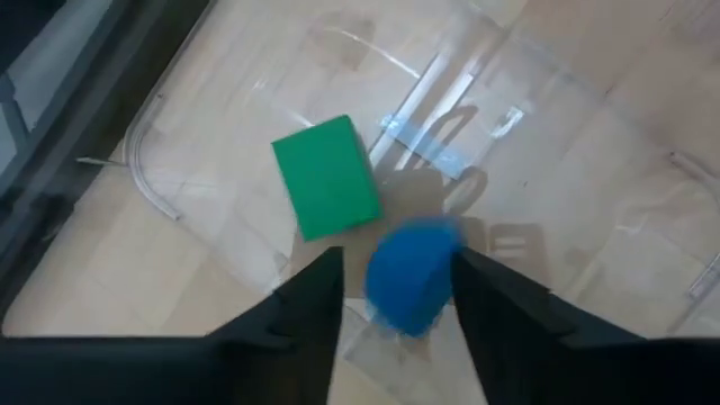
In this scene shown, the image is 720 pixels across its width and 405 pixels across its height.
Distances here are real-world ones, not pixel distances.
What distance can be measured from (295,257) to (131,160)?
8.6cm

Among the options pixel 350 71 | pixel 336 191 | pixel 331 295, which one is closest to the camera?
pixel 331 295

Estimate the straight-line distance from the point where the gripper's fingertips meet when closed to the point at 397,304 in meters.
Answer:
0.011

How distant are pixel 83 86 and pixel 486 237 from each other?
0.173m

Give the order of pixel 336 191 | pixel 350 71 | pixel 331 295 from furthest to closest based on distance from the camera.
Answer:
pixel 350 71 > pixel 336 191 > pixel 331 295

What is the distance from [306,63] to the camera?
0.151 meters

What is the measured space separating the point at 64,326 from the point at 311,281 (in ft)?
0.514

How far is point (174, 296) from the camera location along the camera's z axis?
15.9 cm

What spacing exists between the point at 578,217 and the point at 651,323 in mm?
49

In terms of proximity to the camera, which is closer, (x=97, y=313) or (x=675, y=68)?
(x=675, y=68)

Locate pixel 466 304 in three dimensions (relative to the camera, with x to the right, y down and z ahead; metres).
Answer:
(0.026, 0.025, 0.092)

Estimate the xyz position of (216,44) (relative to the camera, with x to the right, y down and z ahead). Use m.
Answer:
(-0.063, -0.070, 0.156)

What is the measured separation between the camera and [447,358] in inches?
5.76

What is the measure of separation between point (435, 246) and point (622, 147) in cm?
8.9

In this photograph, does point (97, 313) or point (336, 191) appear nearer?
point (336, 191)

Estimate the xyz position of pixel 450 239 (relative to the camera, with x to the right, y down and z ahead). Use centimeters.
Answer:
(2.7, 1.0, 11.2)

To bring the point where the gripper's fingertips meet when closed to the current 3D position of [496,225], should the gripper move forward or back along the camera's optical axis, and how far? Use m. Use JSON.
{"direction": "forward", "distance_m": 0.034}

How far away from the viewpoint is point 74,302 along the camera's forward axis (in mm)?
165

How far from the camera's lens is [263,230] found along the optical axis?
0.506 ft

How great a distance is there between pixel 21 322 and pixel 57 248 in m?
0.040

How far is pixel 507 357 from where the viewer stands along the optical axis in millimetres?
72

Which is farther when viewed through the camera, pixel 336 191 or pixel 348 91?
pixel 348 91

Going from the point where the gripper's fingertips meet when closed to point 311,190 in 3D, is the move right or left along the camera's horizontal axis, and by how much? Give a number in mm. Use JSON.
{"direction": "left", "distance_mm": 28}

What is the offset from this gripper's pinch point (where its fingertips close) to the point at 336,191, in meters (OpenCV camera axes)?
(-0.019, -0.024, 0.015)

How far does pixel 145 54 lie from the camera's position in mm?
150

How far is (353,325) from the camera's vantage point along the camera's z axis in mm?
150

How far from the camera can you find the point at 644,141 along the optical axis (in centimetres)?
13.7
